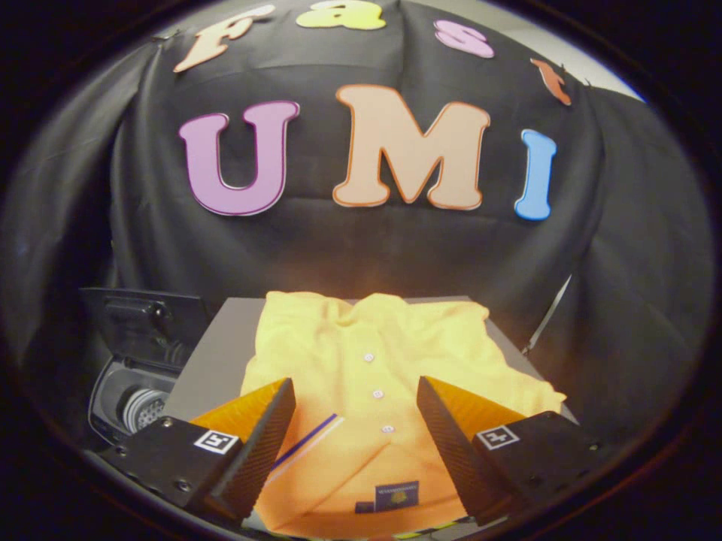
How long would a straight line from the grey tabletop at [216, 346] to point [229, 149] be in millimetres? Straight line: 456 millimetres.
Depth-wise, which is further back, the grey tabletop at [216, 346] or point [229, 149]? That would be point [229, 149].
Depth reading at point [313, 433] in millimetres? Its depth is about 119 millimetres.
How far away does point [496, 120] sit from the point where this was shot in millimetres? 414 millimetres from the camera.
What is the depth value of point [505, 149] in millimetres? The camera is 452 millimetres from point [505, 149].
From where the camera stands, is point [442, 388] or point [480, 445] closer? Pretty sure it's point [480, 445].
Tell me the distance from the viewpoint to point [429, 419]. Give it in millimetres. Approximately 111 millimetres.
